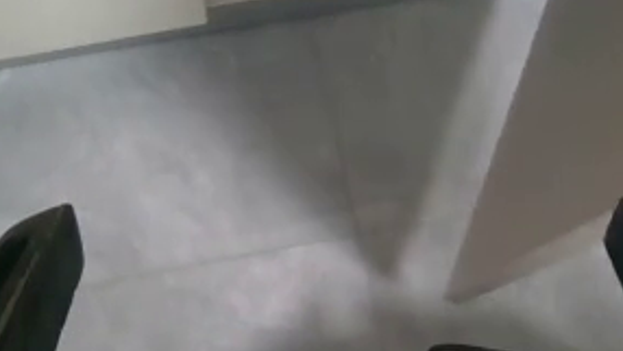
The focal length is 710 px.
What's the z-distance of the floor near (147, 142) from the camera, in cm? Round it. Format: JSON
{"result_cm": 80}
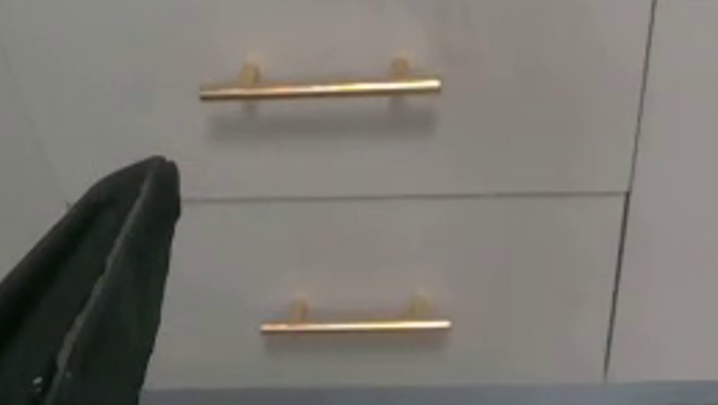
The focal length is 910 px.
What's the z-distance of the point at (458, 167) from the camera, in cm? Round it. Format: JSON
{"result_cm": 57}
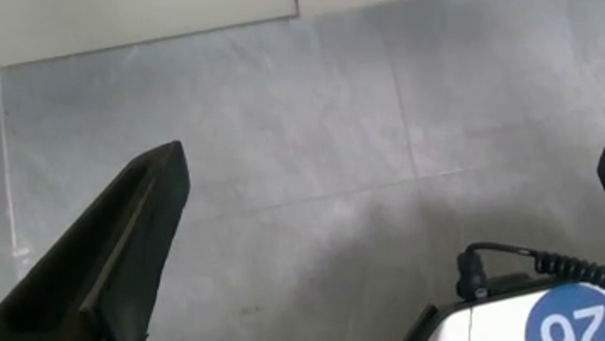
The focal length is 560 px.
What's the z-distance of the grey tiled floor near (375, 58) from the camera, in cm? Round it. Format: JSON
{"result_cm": 79}
